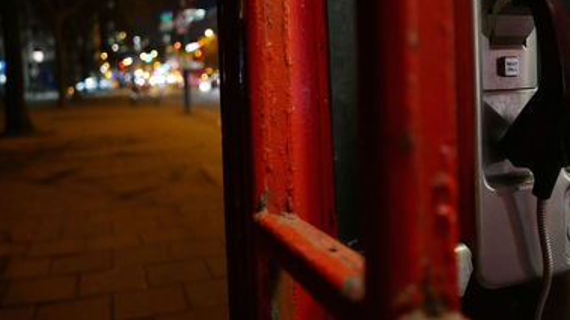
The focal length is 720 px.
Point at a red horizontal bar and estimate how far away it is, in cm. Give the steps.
Position in the image: (315, 261)
Endpoints: (258, 213), (361, 302)
Apparent size = sqrt((361 - 258)^2 + (302 - 213)^2) = 136 px
Actual size: about 8.5 cm
Depth = focal length * actual size / apparent size = 720 * 8.5 / 136 = 45.0 cm
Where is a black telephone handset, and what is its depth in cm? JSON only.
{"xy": [557, 56], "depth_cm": 56.4}
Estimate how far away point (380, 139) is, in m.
0.36
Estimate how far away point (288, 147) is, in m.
0.54
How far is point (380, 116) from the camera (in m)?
0.36
